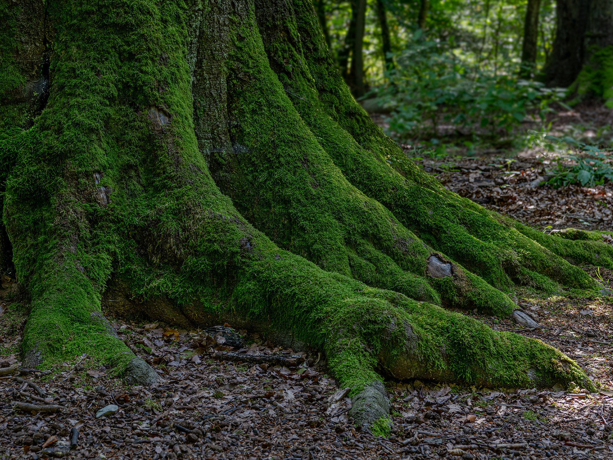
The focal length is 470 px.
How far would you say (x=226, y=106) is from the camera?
13.8ft

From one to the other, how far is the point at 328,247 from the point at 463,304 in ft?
4.29

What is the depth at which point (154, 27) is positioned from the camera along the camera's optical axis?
12.5 ft

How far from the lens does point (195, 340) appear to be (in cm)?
337

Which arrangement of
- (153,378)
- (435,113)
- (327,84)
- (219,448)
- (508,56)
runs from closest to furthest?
(219,448) → (153,378) → (327,84) → (435,113) → (508,56)

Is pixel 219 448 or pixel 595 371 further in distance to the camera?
pixel 595 371

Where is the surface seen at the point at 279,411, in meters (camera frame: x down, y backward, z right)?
(1.05, -2.71, -0.16)

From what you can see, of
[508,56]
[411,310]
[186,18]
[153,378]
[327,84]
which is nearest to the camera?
[153,378]

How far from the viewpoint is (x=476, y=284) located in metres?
4.18

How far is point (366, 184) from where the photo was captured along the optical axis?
185 inches

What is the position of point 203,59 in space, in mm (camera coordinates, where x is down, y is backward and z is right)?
(-1521, -4157, -917)

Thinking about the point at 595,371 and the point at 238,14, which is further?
the point at 238,14

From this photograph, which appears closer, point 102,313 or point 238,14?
point 102,313

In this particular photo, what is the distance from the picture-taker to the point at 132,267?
3527mm

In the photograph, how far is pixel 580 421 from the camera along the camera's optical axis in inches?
110

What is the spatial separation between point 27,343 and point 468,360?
9.45ft

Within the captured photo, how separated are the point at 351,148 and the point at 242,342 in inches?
92.2

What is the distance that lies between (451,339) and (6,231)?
11.2 ft

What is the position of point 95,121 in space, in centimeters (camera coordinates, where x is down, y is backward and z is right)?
(-83, -357, -161)

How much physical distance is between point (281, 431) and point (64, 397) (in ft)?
4.04

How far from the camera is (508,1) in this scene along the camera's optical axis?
71.2ft

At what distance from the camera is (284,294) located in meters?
3.37

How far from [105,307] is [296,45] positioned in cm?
312
